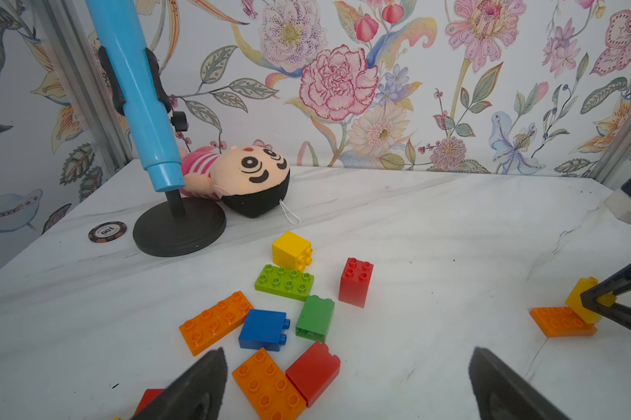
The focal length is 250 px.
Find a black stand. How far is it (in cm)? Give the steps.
Position in the image: (182, 223)
Endpoints: (150, 254), (208, 199)
Apparent size = sqrt((208 - 150)^2 + (254 - 199)^2) = 80 px
True size: about 10.4 cm
Depth = focal length * true size / apparent size = 250 * 10.4 / 80 = 32.5 cm
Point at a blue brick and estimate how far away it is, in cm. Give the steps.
Position in the image: (265, 324)
Endpoints: (242, 328), (281, 332)
Apparent size = sqrt((281 - 242)^2 + (332 - 328)^2) = 39 px
True size: about 3.8 cm
Depth = focal length * true size / apparent size = 250 * 3.8 / 39 = 24.4 cm
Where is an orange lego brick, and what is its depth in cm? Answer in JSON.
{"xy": [273, 395], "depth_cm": 21.0}
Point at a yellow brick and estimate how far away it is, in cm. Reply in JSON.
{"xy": [290, 247], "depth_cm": 31.3}
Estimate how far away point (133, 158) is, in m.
0.53
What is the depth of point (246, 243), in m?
0.36
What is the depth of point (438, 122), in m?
0.59
